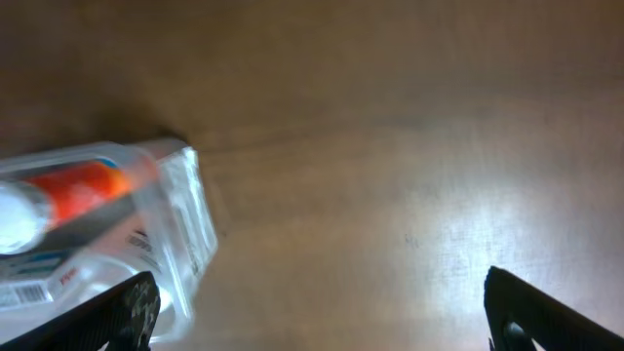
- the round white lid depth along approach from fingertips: 5 cm
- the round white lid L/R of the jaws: Left
